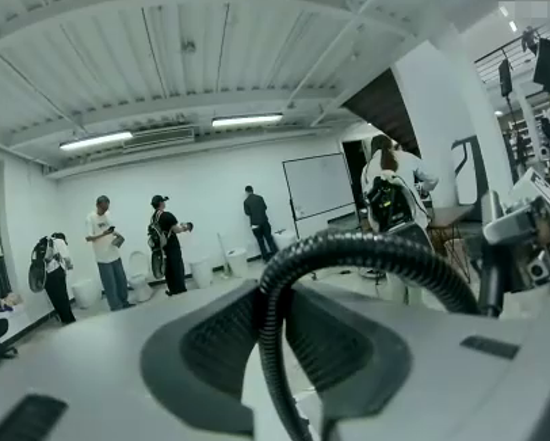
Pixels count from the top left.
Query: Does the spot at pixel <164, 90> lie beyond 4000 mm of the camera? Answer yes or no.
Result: No.
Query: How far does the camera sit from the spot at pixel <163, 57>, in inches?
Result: 58 in.
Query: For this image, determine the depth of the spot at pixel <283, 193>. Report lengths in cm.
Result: 423 cm.
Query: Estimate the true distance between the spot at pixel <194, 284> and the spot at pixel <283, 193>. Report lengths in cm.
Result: 243 cm.
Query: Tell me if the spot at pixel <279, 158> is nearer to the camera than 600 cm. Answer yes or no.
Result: Yes.
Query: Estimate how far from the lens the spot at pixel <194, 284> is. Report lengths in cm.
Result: 333 cm.
